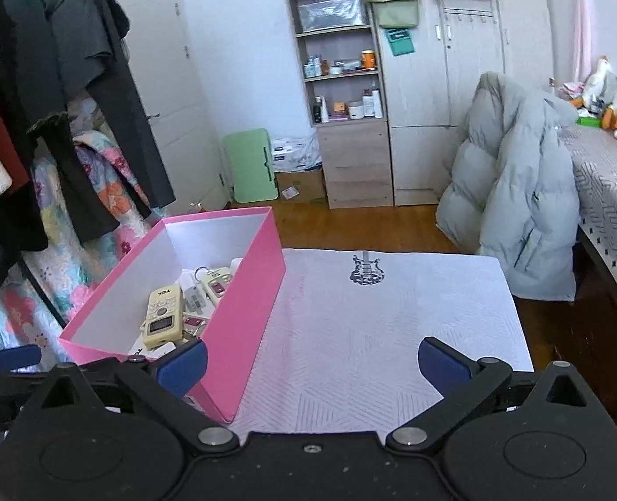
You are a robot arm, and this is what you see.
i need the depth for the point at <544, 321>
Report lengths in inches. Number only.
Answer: 40.5
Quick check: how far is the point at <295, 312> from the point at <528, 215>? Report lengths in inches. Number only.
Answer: 26.8
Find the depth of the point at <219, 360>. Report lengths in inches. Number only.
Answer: 11.7
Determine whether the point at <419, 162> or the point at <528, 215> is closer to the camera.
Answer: point at <528, 215>
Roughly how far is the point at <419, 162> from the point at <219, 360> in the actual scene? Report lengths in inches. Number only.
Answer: 77.0
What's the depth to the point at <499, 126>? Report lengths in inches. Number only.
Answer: 30.8
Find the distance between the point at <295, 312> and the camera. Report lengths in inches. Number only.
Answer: 17.3
